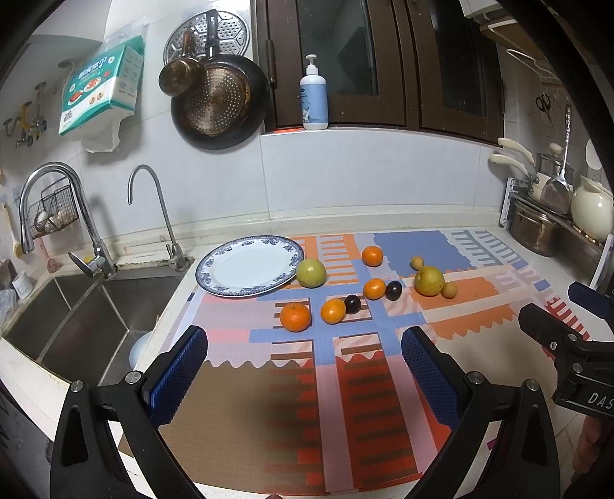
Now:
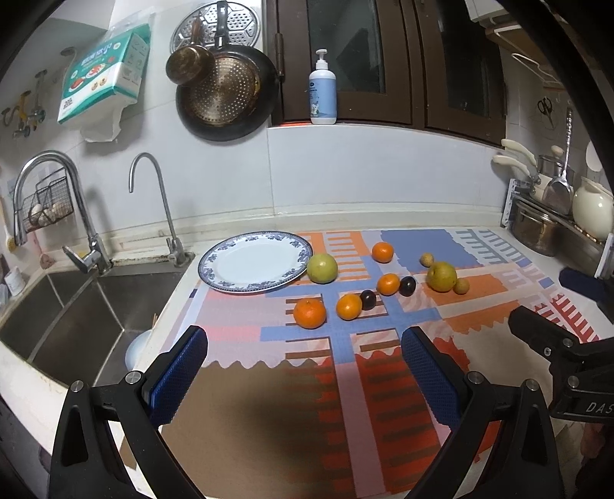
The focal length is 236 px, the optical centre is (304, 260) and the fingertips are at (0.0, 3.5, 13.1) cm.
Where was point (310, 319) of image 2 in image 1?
[295, 322]
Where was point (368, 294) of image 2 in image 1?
[352, 299]
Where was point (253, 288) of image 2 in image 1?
[245, 293]
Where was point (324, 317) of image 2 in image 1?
[309, 321]
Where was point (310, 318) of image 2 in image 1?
[294, 322]
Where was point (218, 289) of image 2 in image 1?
[213, 293]
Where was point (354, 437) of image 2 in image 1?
[328, 435]
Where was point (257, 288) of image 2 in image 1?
[249, 293]
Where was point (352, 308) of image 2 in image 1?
[335, 312]
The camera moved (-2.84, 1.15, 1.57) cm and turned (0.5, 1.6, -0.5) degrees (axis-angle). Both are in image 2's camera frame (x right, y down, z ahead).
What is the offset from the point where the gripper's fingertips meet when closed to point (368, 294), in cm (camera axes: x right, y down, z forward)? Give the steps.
In image 1: (352, 299)
Lens distortion: small
Corrected for the turn = (352, 299) rotated by (-0.5, -1.6, 0.5) degrees = (345, 301)
Parallax in x = 345 - 368 = -23 px
Pixels from centre = 345 - 304 = 41 px
Depth = (focal length * move right - pixels from centre * move ahead) / parallax = (236 * (-2.84) - 41 * 1.57) / (-23) = (-670.24 - 64.37) / (-23) = -734.61 / (-23) = 31.9 cm
Right of the camera: about 9.0 cm
Down from the camera: about 4.7 cm
From the fingertips = (right, down, depth) - fingertips = (9.0, 4.7, 31.9) - (0.0, 3.5, 13.1) = (9.0, 1.2, 18.8) cm
Is that point where the fingertips would close? no
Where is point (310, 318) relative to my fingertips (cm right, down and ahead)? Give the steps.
In image 1: (294, 322)
Lens distortion: small
Corrected for the turn = (294, 322) rotated by (-0.5, -1.6, 0.5) degrees = (287, 324)
Parallax in x = 287 - 310 = -23 px
Pixels from centre = 287 - 304 = -17 px
Depth = (focal length * move right - pixels from centre * move ahead) / parallax = (236 * (-2.84) - (-17) * 1.57) / (-23) = (-670.24 - (-26.69)) / (-23) = -643.55 / (-23) = 28.0 cm
Right of the camera = (x - centre x) * depth / focal length = (310 - 304) * 28.0 / 236 = 0.7 cm
Down from the camera = (y - centre y) * depth / focal length = (318 - 260) * 28.0 / 236 = 6.9 cm
From the fingertips = (right, down, depth) - fingertips = (0.7, 6.9, 28.0) - (0.0, 3.5, 13.1) = (0.7, 3.4, 14.9) cm
Is that point where the fingertips would close? no
